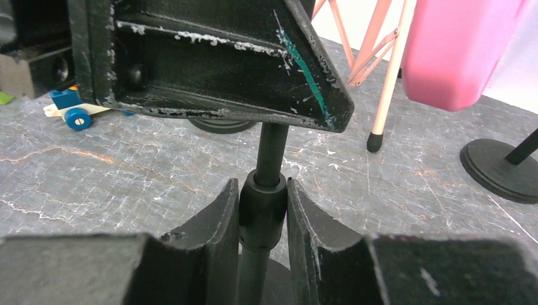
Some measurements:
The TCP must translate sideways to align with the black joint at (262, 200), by 1 mm to the left.
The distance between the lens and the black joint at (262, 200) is 128 mm.
